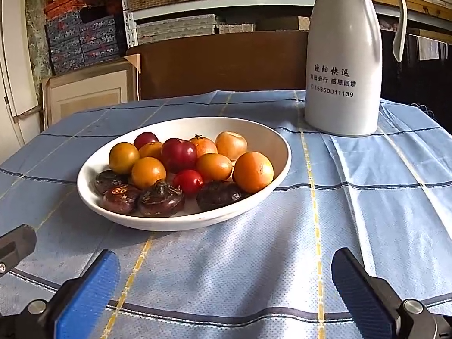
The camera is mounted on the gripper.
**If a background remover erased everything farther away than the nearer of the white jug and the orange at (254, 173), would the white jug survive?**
No.

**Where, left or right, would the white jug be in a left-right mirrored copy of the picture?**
Left.

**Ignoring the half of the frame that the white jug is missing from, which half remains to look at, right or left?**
Right.

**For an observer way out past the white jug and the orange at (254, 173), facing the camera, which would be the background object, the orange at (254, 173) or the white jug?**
The orange.

